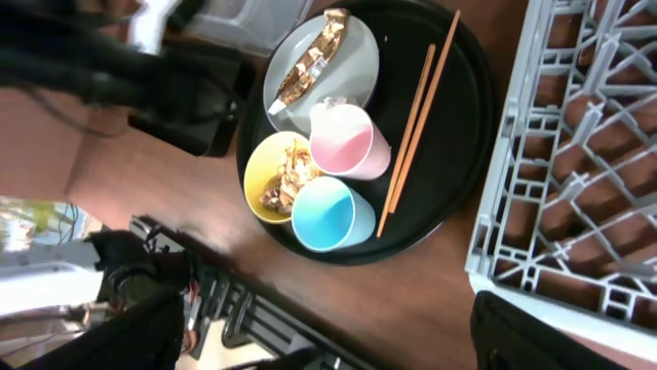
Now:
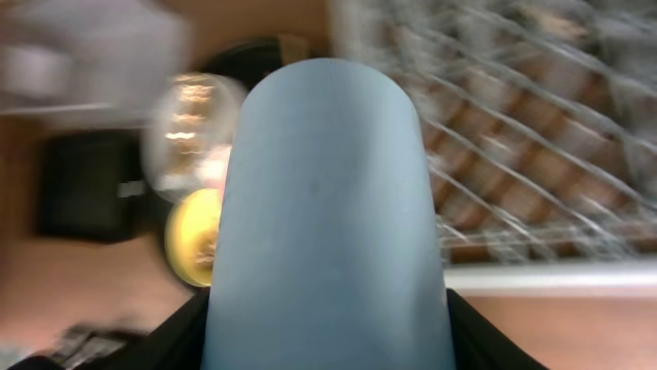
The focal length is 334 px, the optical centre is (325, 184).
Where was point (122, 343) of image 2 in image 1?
[182, 248]
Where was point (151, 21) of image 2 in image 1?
out of view
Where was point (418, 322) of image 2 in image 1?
on the gripper
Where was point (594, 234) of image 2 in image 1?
out of view
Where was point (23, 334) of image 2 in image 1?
[101, 204]
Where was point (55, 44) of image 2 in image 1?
out of view
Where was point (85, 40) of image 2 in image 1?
out of view
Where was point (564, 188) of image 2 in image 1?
out of view
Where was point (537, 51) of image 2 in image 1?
out of view
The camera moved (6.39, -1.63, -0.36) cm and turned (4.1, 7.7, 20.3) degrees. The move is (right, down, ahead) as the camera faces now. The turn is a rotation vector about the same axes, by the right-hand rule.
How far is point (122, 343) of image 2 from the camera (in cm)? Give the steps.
Match in image 1: (182, 248)
Lens distortion: small
Without the rotation = (182, 248) rotated by (-4.1, -7.7, -20.3) degrees = (162, 336)
Disparity in x = 162 - 122 = 40 px
Pixels from centre = 162 - 325 = -163 px
Depth = (focal length * move right - pixels from centre * move ahead) / disparity = (334 * 6.39 - (-163) * (-0.36)) / 40 = (2134.26 - 58.68) / 40 = 2075.58 / 40 = 51.9 cm
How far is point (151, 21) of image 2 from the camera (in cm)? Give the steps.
Match in image 1: out of view, so can't triangulate
Depth ~ 55.6 cm
